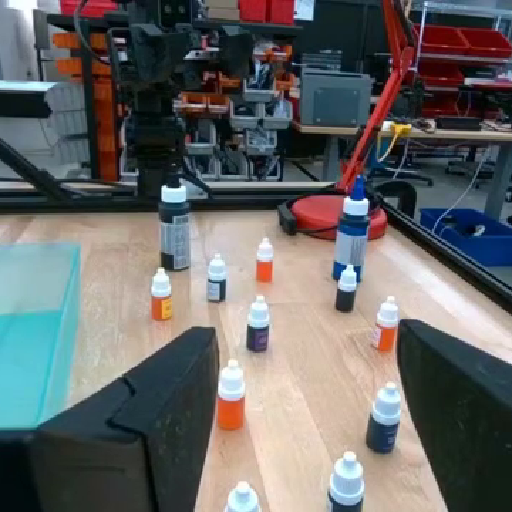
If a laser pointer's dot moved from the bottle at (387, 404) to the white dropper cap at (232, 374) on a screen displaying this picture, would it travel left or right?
Left
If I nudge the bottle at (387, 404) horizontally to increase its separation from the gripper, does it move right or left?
Right
